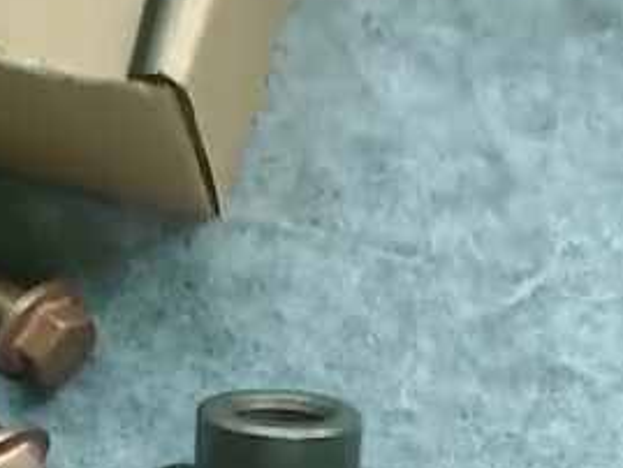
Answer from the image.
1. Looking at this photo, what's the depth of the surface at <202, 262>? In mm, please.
I'd estimate 207 mm.
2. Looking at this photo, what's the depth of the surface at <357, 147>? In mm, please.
I'd estimate 215 mm.
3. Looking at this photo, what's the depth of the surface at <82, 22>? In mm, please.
I'd estimate 229 mm.
